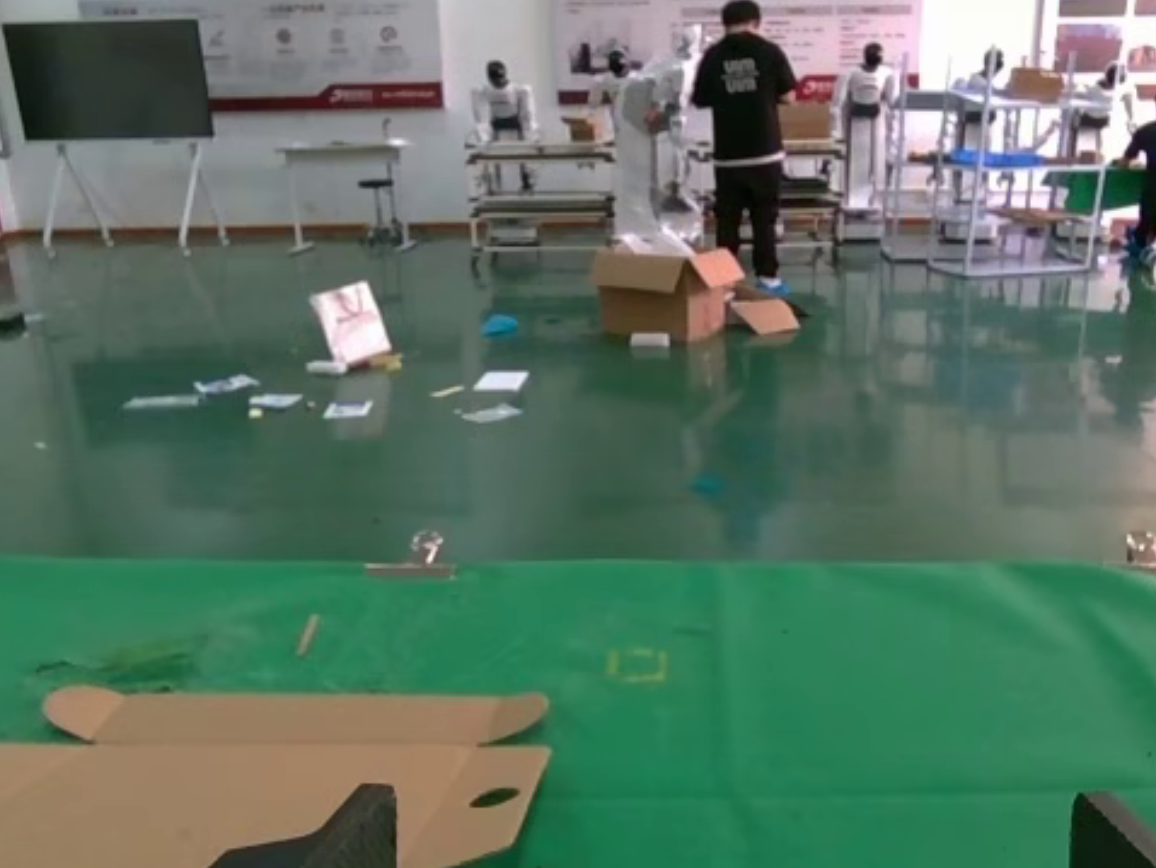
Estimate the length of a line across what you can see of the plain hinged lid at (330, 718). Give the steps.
Actual size ≈ 29.7 cm
Edge pixels: (44, 713), (535, 723)
Apparent size = √((535 - 44)² + (723 - 713)²) = 491 px
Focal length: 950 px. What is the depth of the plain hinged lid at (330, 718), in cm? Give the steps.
Distance = focal length · actual size / apparent size = 950 · 29.7 / 491 = 57.5 cm
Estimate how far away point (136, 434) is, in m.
3.61
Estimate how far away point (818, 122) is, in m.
6.64
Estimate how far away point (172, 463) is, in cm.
334.4
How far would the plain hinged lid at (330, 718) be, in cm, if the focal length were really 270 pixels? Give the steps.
Distance = focal length · actual size / apparent size = 270 · 29.7 / 491 = 16.3 cm
